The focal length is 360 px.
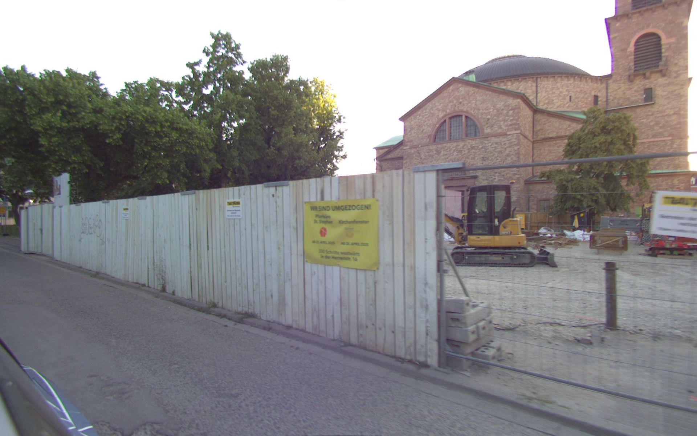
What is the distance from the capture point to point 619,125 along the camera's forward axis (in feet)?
100

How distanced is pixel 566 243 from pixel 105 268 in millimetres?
22340

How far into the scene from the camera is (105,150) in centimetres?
2081

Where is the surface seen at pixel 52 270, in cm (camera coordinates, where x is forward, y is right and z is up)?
(1206, -967, -175)

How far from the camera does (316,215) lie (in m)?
4.64

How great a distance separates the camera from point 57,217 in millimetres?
13658

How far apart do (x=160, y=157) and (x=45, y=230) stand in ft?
19.5

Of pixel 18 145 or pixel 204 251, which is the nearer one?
pixel 204 251

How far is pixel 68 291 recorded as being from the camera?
27.0 feet

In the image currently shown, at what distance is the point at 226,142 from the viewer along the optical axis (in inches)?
1052

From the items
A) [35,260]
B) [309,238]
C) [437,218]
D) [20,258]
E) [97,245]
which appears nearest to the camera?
[437,218]

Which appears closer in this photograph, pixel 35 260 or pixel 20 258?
pixel 35 260

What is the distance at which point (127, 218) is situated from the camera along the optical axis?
29.8 feet

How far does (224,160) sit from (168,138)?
6.80 meters

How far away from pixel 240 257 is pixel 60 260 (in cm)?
1165

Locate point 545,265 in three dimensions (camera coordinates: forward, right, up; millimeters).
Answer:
(11187, 6246, -1469)

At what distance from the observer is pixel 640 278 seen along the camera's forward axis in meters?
9.01

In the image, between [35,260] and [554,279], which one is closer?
[554,279]

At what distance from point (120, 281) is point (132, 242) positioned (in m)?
1.13

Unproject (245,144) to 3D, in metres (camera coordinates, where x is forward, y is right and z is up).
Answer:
(27.54, -7.41, 5.33)

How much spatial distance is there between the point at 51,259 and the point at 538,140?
5091 centimetres

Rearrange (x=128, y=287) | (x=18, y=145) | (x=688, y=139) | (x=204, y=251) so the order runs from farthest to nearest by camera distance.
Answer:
(x=688, y=139) → (x=18, y=145) → (x=128, y=287) → (x=204, y=251)

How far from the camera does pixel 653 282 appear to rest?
8212 millimetres
